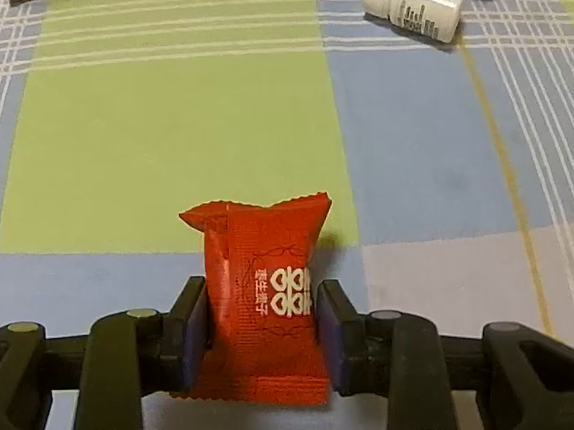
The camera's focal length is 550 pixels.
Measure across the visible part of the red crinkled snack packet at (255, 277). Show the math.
True span ≈ 5.6 cm
Endpoints: (255, 206), (255, 401)
Span in the image = 401 - 206 = 195 px
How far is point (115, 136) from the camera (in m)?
0.231
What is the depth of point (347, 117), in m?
0.234
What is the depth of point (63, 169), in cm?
22.3
